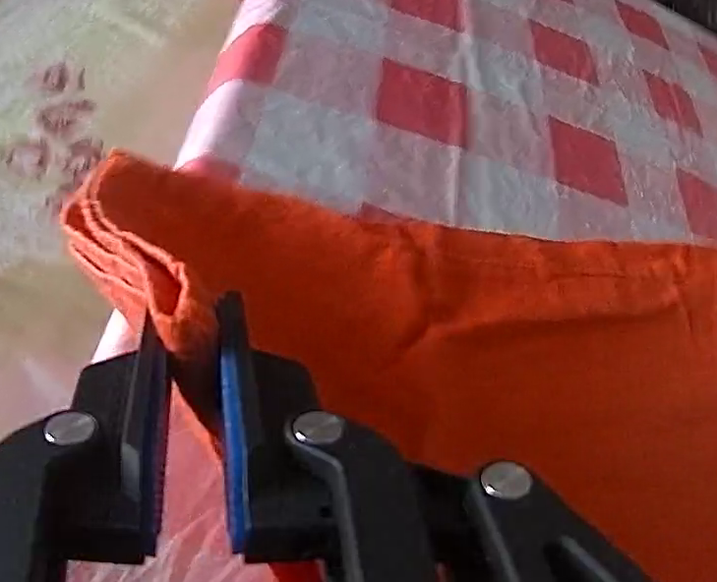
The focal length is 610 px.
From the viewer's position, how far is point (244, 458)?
0.274 feet

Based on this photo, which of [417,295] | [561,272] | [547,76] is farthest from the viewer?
[547,76]

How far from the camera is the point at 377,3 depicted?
0.376m

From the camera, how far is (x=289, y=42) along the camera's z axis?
32.9cm

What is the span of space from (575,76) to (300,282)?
11.41 inches

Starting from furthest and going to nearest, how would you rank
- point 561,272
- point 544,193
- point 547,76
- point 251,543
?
point 547,76
point 544,193
point 561,272
point 251,543

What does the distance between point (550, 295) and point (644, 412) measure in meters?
0.078

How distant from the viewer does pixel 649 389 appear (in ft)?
0.918

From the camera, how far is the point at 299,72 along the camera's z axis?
0.319 m

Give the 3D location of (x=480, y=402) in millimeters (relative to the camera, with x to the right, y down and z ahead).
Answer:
(52, 47, 250)

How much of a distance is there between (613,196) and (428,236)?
151 millimetres

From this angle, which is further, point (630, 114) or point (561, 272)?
point (630, 114)

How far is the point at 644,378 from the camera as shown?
0.282 meters

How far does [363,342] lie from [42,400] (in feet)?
0.678

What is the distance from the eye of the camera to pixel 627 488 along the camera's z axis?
25.3 centimetres

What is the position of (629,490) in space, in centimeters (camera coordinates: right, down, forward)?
(12.9, 9.5, 25.3)

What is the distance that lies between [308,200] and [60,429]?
211 millimetres

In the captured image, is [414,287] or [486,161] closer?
[414,287]

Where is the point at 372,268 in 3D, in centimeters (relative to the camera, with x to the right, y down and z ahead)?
(0.6, -0.9, 25.5)

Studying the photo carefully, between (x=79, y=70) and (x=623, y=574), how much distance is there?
19.47 inches

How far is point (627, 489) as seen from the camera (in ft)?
0.828

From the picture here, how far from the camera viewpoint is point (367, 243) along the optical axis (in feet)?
0.853

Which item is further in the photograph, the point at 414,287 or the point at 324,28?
the point at 324,28
